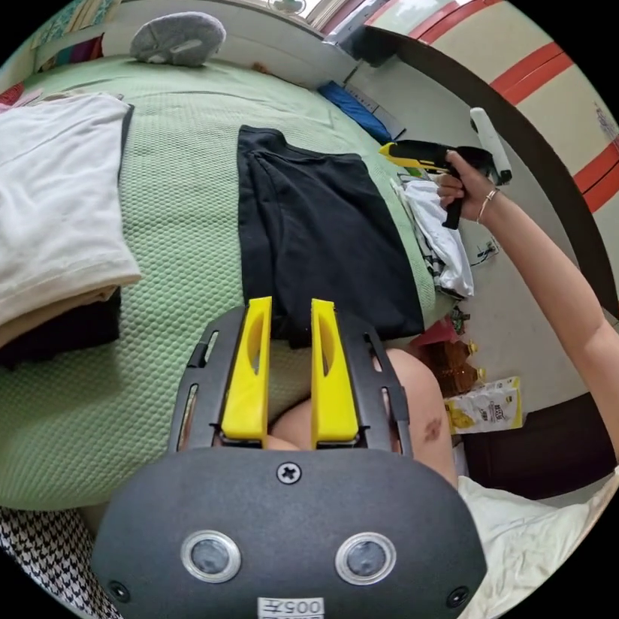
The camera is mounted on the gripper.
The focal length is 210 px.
Q1. How far away does pixel 377,286 sit from the point where this was shot? No need to be exact.
A1. 38 centimetres

Q2. Which one is deeper in the image, pixel 324,176 or pixel 351,132?
A2. Pixel 351,132

Q3. Judging by depth only, is pixel 124,345 nearer to the viewer than pixel 324,269? Answer yes or no.
A3. Yes

Q4. What distance is pixel 137,398 from the camera at? No need to be exact.
A4. 15 centimetres

Q5. Tell me the distance from the viewpoint to pixel 188,173. No need to be exact.
A5. 26 centimetres

